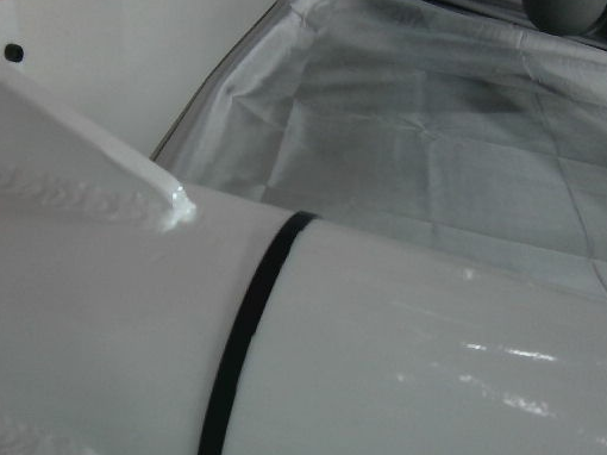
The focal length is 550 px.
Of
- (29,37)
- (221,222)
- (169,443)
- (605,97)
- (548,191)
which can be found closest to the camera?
(169,443)

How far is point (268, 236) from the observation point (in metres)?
0.19

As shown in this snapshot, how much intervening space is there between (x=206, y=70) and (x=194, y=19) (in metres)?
0.09

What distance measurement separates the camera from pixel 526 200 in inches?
26.69

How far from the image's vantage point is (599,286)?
579 mm

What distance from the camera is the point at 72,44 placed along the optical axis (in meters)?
0.37

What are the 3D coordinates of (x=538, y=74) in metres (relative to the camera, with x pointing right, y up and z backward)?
(0.425, 0.277, -1.013)

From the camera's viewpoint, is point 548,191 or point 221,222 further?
point 548,191

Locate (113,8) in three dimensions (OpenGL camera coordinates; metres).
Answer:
(-0.143, 0.165, -0.412)

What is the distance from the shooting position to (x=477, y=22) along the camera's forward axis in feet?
3.88

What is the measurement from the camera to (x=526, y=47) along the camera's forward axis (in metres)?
1.12

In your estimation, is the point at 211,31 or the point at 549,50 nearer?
the point at 211,31

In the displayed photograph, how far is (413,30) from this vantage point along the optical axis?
1.06m

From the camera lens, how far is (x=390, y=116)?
778 millimetres

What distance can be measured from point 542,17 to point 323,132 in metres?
0.38

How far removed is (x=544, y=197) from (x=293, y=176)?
319 millimetres

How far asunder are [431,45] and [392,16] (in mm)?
125

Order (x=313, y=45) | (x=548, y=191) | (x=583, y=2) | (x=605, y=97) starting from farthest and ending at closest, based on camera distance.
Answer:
(x=605, y=97), (x=313, y=45), (x=583, y=2), (x=548, y=191)

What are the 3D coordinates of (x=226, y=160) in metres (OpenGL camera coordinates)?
(-0.085, 0.075, -0.607)

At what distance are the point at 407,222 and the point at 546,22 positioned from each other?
0.43m

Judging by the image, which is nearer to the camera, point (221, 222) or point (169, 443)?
point (169, 443)

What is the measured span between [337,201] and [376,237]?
1.307ft

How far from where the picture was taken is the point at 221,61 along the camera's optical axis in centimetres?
69.7
